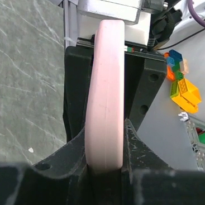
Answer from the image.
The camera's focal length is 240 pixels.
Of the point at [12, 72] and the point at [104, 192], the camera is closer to the point at [104, 192].
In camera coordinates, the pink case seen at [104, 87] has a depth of 3.2 inches.
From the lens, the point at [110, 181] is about 3.2 inches away.
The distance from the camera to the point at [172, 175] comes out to 1.4 inches.
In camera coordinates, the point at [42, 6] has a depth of 24.6 inches.
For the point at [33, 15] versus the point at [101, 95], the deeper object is the point at [33, 15].
